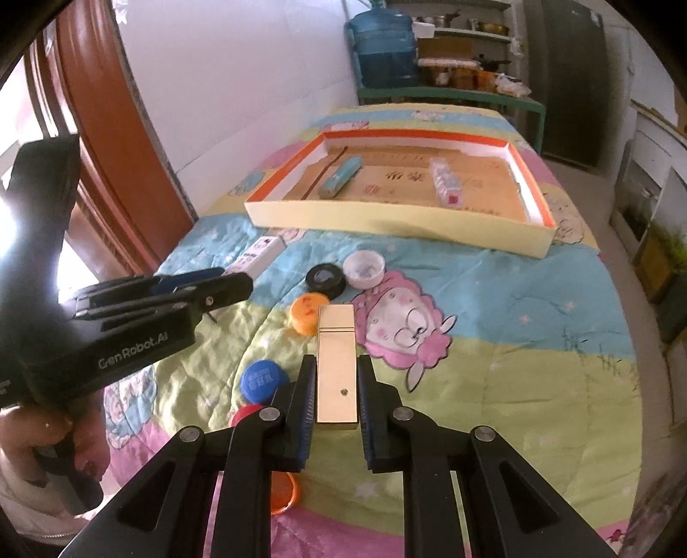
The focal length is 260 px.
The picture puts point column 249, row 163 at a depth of 41.2 centimetres.
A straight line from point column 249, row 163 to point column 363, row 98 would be 82.4 centimetres long.
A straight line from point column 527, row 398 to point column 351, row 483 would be 11.3 centimetres long.
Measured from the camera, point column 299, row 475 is 12.0 centimetres away.
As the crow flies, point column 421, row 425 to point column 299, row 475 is 9.2 centimetres.
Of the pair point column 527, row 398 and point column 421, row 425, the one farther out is point column 527, row 398.
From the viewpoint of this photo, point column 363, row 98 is 90.5 centimetres away.
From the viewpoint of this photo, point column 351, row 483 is 11.4 centimetres away.
